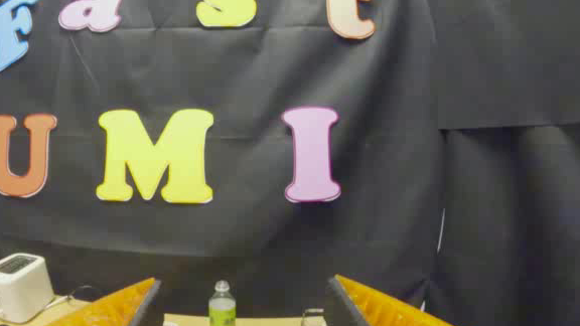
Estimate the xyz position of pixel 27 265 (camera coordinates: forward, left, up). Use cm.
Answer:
(62.6, 70.3, -33.0)

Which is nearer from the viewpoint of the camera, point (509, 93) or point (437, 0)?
point (509, 93)

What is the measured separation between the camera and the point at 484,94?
806 millimetres

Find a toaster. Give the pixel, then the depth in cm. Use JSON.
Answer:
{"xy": [15, 287], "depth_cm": 53.6}

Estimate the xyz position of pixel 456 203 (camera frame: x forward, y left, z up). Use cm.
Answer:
(92.9, -53.7, -14.5)

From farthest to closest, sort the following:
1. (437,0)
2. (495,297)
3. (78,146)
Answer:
(437,0), (78,146), (495,297)

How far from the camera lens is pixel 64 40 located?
78.8cm

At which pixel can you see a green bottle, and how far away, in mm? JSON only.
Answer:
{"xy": [222, 315], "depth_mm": 639}

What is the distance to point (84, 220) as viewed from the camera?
82.2 cm

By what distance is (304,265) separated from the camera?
95.8 cm

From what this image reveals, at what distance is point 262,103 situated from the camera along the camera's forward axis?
0.935 m

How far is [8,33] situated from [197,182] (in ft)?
3.127

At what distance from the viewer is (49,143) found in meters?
0.793

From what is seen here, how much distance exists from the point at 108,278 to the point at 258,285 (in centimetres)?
47.8

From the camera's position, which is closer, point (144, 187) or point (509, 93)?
point (509, 93)

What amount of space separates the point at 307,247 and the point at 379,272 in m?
0.272

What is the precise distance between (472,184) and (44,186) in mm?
1317

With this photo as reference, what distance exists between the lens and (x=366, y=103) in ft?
3.123

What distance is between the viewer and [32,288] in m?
0.610
